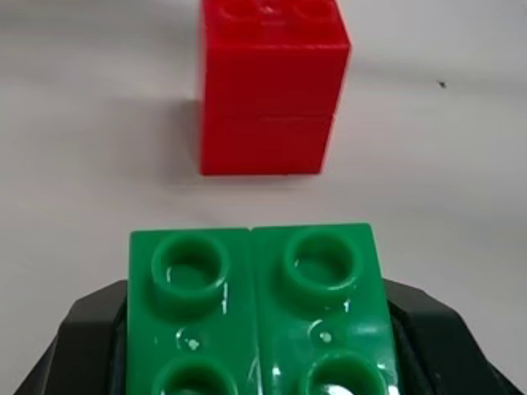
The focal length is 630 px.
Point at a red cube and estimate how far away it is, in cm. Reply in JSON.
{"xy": [271, 70], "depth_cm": 13.2}
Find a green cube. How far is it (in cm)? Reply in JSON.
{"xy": [261, 360], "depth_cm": 7.4}
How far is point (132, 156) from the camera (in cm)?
15.5
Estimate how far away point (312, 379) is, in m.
0.071
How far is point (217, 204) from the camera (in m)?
0.147
